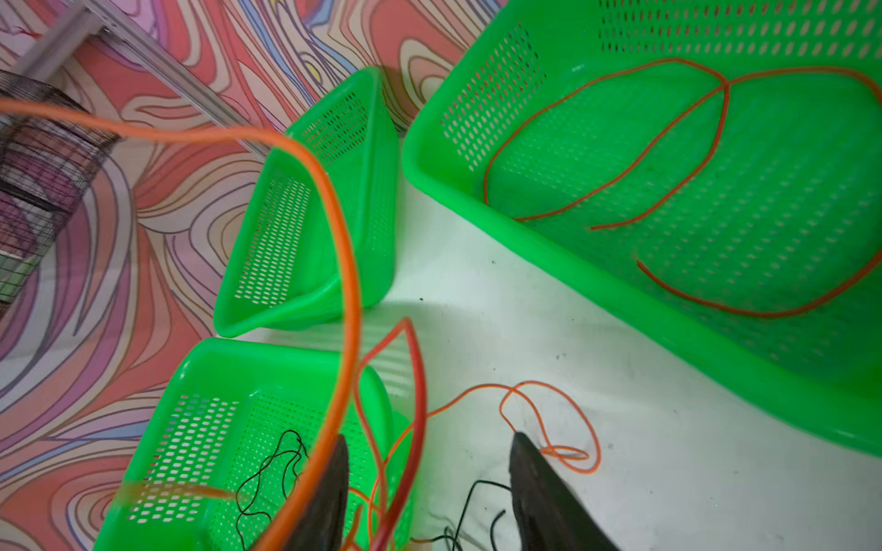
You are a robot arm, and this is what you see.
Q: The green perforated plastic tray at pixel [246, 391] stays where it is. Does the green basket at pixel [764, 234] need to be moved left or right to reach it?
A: Left
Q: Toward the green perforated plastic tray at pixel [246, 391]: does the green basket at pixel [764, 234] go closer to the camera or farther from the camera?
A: Farther
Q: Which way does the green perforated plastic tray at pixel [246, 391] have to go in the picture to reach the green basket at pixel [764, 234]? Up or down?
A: Up
